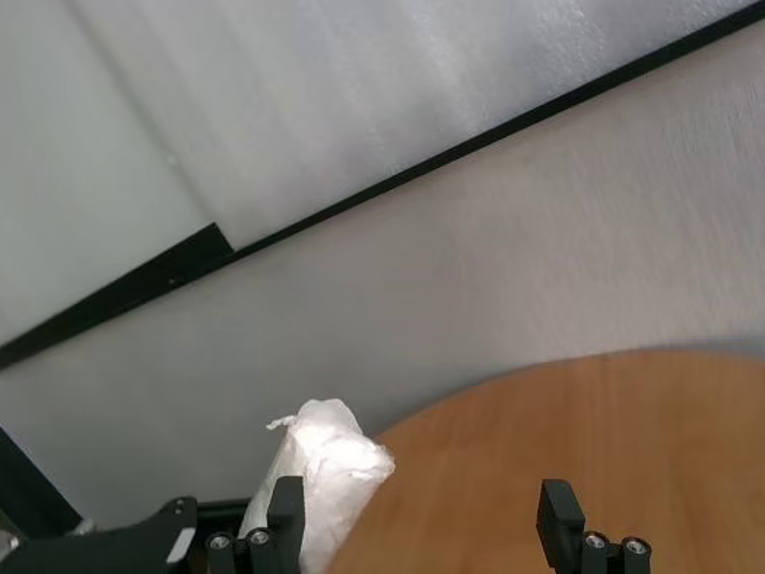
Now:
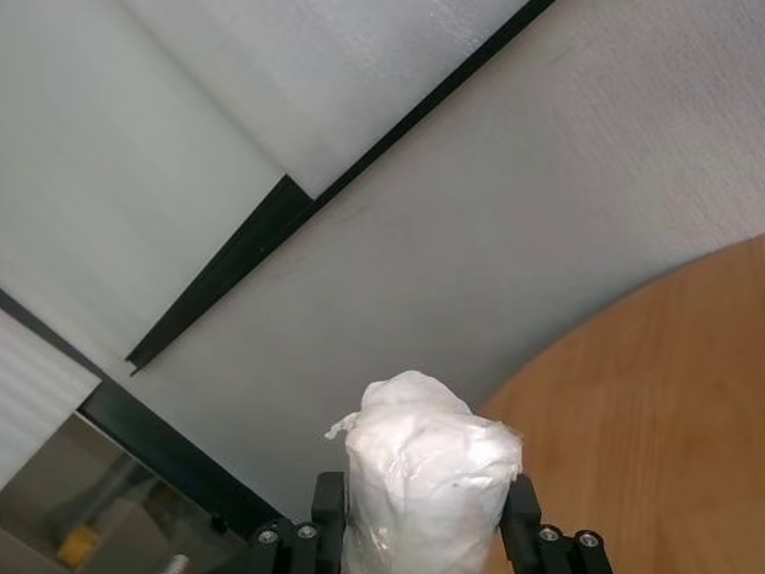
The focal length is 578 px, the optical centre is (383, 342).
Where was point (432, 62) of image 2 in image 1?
[362, 173]
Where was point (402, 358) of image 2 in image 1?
[280, 406]
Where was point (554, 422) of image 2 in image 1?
[404, 475]
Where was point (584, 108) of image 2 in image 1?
[468, 236]
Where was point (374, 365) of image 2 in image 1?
[252, 408]
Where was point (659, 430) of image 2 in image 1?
[480, 489]
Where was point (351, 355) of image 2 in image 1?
[231, 395]
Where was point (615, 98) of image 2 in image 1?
[490, 235]
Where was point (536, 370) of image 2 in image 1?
[397, 432]
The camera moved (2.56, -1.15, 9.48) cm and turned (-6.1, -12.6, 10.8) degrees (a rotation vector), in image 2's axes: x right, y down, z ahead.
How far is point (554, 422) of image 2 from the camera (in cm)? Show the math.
Match in image 1: (404, 475)
Lens distortion: small
With the camera's turn undone = (404, 475) rotated by (6.1, 12.6, -10.8) degrees = (552, 397)
Disparity in y = 397 - 422 = -25 px
Pixels from centre = 397 - 342 = 55 px
Depth = (focal length × move down - pixels from centre × move ahead) / disparity = (578 × (-1.15) - 55 × 9.48) / (-25) = (-664.7 - 521.4) / (-25) = -1186.1 / (-25) = 47.4 cm
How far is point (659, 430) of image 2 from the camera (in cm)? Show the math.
Match in image 1: (480, 489)
Lens distortion: small
With the camera's turn undone = (480, 489) rotated by (6.1, 12.6, -10.8) degrees = (636, 399)
Disparity in y = 399 - 430 = -31 px
Pixels from centre = 399 - 342 = 57 px
Depth = (focal length × move down - pixels from centre × move ahead) / disparity = (578 × (-1.15) - 57 × 9.48) / (-31) = (-664.7 - 540.36) / (-31) = -1205.06 / (-31) = 38.9 cm
